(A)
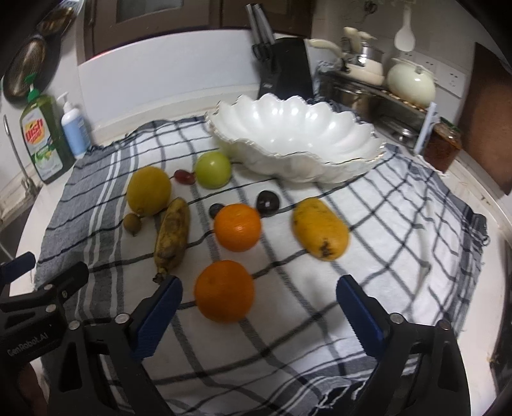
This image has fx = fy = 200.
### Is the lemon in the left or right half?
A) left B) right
A) left

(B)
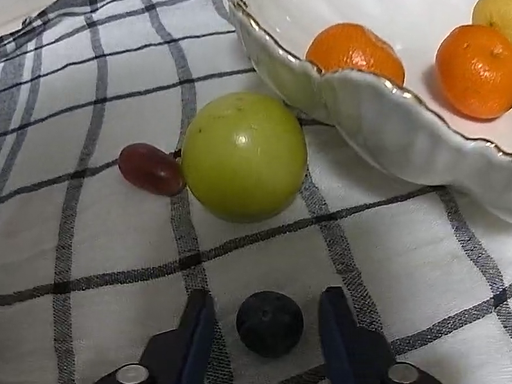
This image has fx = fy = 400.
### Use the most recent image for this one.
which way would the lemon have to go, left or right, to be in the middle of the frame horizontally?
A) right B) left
B) left

